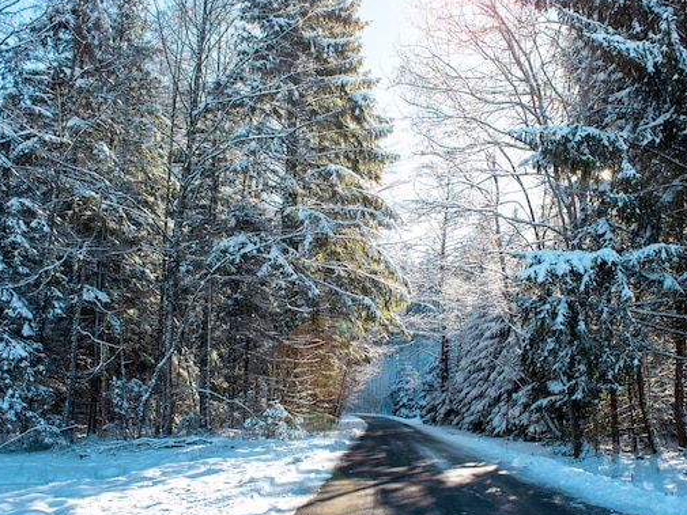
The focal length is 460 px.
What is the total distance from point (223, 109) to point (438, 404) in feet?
71.8

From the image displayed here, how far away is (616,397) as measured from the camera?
10797mm

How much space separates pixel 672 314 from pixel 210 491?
786 cm

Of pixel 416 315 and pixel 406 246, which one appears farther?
pixel 416 315

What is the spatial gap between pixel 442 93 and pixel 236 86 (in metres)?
5.20

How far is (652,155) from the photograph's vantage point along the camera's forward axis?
8.70 m

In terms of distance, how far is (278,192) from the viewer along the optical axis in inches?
497

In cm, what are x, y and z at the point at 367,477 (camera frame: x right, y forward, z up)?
(43, 783, -372)

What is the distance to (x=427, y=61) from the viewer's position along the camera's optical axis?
35.2ft

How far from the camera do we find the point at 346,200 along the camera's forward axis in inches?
561

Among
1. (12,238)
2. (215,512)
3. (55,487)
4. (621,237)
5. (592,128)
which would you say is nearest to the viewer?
(215,512)

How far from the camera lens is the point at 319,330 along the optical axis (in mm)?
15368

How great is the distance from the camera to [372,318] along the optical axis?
12.1 m

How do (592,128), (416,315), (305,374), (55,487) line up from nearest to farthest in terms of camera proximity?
(55,487), (592,128), (305,374), (416,315)

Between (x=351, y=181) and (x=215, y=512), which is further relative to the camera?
(x=351, y=181)

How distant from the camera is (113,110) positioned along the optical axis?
976 cm

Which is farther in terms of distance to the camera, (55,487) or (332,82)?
(332,82)

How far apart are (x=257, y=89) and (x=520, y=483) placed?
9107mm

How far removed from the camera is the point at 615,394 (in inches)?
406

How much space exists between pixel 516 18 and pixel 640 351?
749 centimetres

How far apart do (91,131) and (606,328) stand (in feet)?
44.0

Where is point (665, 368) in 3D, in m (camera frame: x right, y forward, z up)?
(7.86, 10.84, -2.72)

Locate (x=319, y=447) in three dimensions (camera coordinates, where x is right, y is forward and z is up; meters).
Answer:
(-0.59, 11.53, -4.72)
